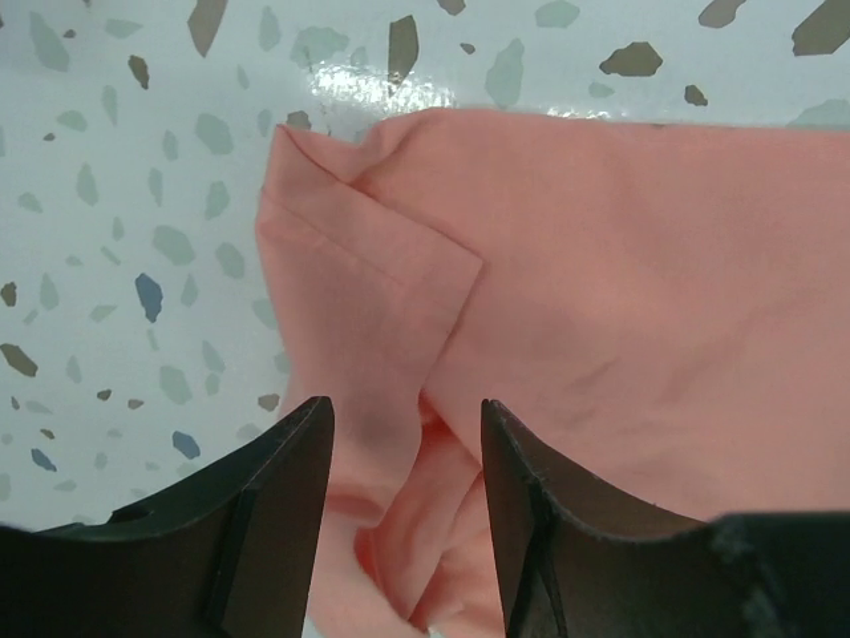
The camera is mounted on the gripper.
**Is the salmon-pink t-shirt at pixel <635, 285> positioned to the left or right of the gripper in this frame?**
Right

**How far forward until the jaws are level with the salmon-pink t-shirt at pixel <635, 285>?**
5.7 cm

